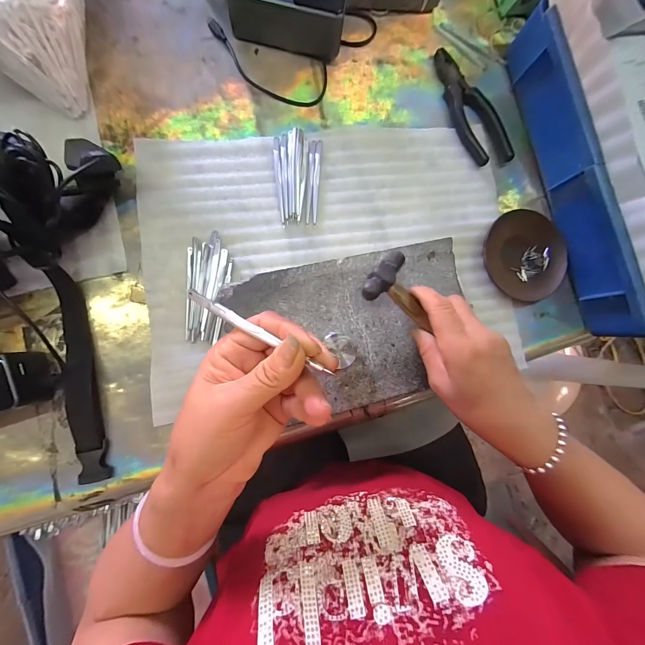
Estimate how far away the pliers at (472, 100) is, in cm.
39.2
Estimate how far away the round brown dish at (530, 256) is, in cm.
38.6
